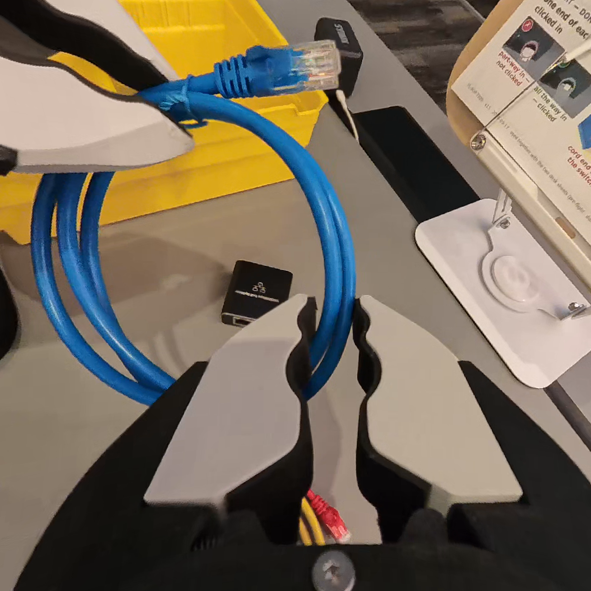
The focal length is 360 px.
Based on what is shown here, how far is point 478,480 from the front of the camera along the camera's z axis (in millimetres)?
60

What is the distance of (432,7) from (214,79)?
3112 millimetres

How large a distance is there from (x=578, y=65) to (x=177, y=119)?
283 mm

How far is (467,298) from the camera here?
382mm

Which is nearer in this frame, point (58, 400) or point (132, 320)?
point (58, 400)

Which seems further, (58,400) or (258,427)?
(58,400)

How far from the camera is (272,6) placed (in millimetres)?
604

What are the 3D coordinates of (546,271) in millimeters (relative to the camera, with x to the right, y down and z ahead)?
(314, -27, 421)

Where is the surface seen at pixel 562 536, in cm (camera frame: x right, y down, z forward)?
(4.2, 3.9, 5.0)

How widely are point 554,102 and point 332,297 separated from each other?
26.4 centimetres

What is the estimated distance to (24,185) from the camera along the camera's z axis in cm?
28.7

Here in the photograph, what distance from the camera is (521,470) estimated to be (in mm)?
61

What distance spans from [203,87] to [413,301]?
0.986 ft

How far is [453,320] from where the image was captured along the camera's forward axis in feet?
1.216

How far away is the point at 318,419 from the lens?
30.0 centimetres

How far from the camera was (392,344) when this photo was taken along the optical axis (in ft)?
0.321

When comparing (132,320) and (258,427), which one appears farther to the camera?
(132,320)
